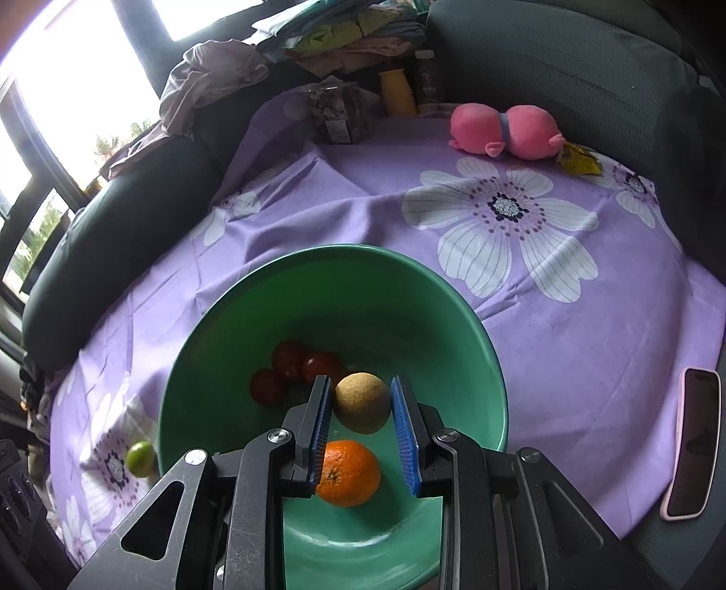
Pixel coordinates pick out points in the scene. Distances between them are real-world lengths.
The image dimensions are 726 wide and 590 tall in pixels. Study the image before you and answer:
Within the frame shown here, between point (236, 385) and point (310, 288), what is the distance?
0.098 meters

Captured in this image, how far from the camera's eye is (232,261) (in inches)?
13.03

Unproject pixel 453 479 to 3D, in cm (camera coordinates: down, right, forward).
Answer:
(4.3, 2.4, 6.0)

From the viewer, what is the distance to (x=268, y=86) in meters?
0.411

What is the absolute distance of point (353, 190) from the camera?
0.328 meters

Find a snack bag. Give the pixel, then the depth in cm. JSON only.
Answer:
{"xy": [338, 114], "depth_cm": 40.3}

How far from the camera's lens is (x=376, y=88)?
46.9 centimetres

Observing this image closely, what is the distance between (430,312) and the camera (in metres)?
0.154

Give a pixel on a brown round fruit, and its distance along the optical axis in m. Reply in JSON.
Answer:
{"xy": [363, 402], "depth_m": 0.111}

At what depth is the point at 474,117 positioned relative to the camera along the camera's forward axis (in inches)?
11.96

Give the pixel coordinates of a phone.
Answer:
(692,445)

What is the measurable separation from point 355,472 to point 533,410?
0.408ft

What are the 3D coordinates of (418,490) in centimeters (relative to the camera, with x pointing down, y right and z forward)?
(5.0, 1.6, 6.6)

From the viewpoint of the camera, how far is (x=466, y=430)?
135 millimetres

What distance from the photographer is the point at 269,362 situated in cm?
21.4

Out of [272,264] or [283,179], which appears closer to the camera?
[272,264]

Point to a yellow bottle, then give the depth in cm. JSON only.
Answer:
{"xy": [398, 95], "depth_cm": 46.1}

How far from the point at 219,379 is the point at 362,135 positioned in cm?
47.5

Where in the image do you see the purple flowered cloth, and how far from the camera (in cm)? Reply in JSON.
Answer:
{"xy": [567, 327], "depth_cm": 18.0}

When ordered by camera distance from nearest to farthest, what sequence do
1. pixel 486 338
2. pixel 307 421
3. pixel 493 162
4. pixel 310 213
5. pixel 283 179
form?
pixel 307 421
pixel 486 338
pixel 310 213
pixel 493 162
pixel 283 179

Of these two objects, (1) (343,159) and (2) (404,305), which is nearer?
(2) (404,305)

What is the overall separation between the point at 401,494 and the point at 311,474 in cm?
11.2

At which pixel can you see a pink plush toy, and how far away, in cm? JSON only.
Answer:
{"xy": [504, 132], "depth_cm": 30.2}
